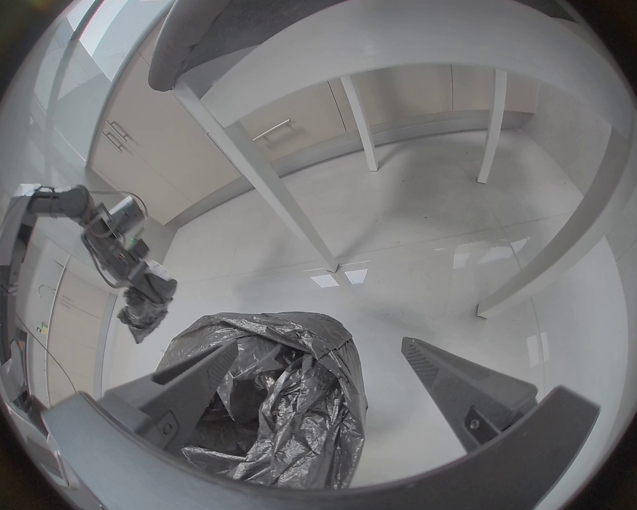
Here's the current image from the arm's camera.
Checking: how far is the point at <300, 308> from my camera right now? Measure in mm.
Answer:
Roughly 398 millimeters.
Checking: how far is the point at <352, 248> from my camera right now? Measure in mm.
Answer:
Roughly 421 millimeters.
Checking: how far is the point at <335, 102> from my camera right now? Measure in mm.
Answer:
Roughly 424 millimeters.
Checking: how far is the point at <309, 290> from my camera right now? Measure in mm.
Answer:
Roughly 412 millimeters.
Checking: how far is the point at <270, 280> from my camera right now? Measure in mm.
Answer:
Roughly 474 millimeters.
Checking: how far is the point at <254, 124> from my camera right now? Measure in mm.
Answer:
Roughly 482 millimeters.
